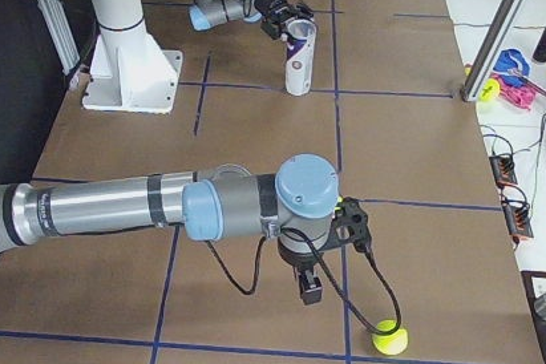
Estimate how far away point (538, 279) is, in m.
1.144
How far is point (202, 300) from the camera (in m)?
1.078
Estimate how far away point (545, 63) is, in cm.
168.5
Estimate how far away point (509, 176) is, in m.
1.372
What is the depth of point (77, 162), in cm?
130.1
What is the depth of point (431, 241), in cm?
116.8
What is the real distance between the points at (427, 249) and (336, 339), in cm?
32.1
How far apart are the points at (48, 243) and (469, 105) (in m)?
1.203
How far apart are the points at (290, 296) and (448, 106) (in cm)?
77.1
